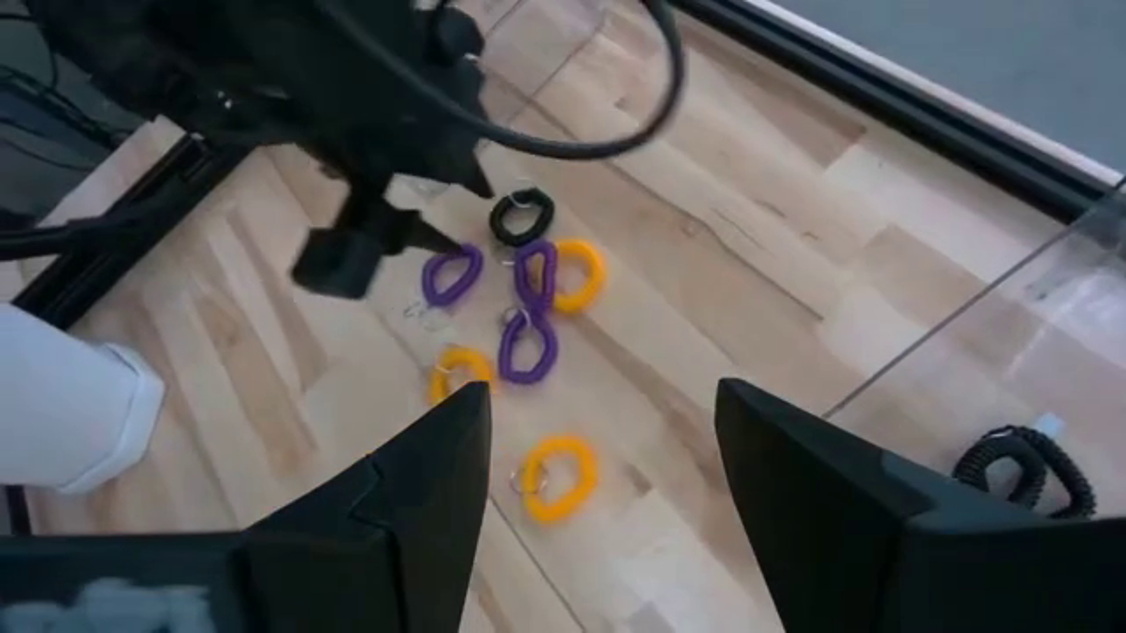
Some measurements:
Question: Is the orange keychain seen at (x=560, y=445) too wide for the robot's fingers, which open to 120 millimeters?
a: Yes
b: No
Answer: b

Question: Is the black keychain seen at (x=530, y=199) less than 100 millimeters wide?
a: No
b: Yes
Answer: b

Question: Looking through the camera, how would the orange keychain seen at (x=560, y=445) have to move, left/right, up/down and forward/back, to end up at the black keychain seen at (x=530, y=199)?
a: right: 23 millimeters / down: 175 millimeters / forward: 71 millimeters
b: left: 23 millimeters / up: 175 millimeters / forward: 71 millimeters
c: left: 23 millimeters / down: 175 millimeters / forward: 71 millimeters
d: right: 23 millimeters / up: 175 millimeters / forward: 71 millimeters
Answer: b

